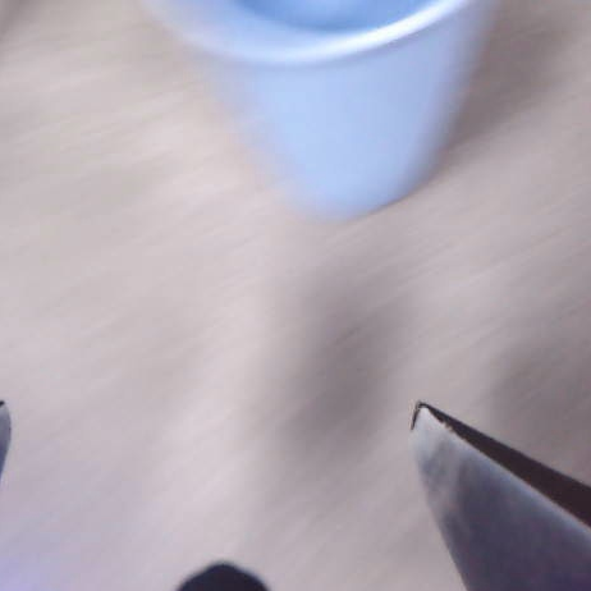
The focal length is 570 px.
Prompt: Check whether the cup seen at <344, 91> sits less than 0.2 m away from the jaw tips. Answer yes or no.
Response: yes

